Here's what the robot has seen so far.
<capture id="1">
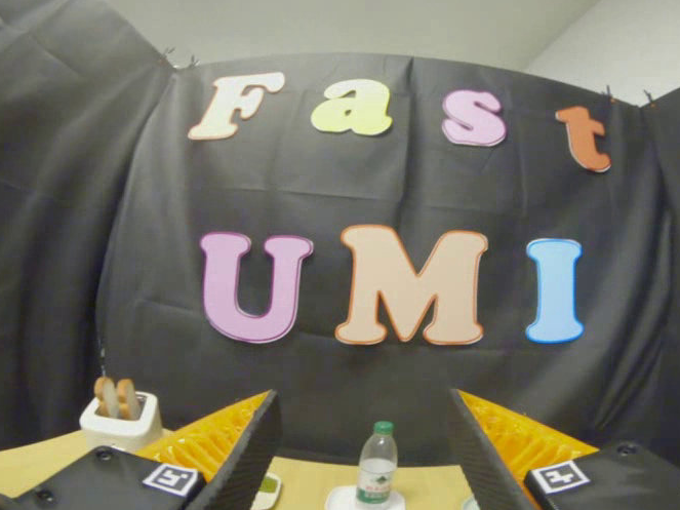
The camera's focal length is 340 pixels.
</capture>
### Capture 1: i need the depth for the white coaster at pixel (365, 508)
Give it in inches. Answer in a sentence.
The camera sees the white coaster at pixel (365, 508) at a depth of 15.9 inches.

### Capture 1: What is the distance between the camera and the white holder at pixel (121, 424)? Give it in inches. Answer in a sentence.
Looking through the camera, the white holder at pixel (121, 424) is about 15.0 inches away.

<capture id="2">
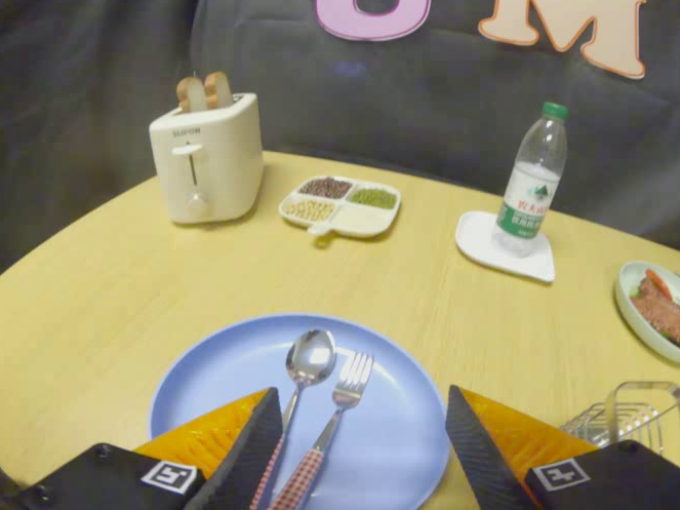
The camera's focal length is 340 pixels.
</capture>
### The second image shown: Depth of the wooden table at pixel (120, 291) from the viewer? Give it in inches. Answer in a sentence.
The distance between the lens and the wooden table at pixel (120, 291) is 13.1 inches.

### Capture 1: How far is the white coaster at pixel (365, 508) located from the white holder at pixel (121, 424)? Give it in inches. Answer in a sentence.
In the real scene, the white coaster at pixel (365, 508) and the white holder at pixel (121, 424) are separated by 16.9 inches, point to point.

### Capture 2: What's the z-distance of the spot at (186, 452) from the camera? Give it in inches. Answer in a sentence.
From where the picture was taken, the spot at (186, 452) is about 3.2 inches away.

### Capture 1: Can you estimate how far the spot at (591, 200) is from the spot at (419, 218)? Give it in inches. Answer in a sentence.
The spot at (419, 218) and the spot at (591, 200) sit about 20.9 inches from each other.

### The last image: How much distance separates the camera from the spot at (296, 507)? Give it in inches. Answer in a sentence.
The distance from the camera to the spot at (296, 507) comes out to 6.0 inches.

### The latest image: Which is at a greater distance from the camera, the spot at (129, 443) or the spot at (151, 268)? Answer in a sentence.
Between the spot at (129, 443) and the spot at (151, 268), the more distant from the lens is the spot at (151, 268).

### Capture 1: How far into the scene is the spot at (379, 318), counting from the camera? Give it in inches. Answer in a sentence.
Seen from the camera, the spot at (379, 318) lies at a depth of 29.1 inches.

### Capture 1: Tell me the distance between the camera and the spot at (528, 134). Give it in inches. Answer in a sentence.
Relative to the camera, the spot at (528, 134) sits at a depth of 32.6 inches.

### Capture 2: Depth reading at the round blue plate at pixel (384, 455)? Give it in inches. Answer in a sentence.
Seen from the camera, the round blue plate at pixel (384, 455) lies at a depth of 7.5 inches.

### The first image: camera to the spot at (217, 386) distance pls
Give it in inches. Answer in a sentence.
The spot at (217, 386) appears at a camera distance of 28.7 inches.

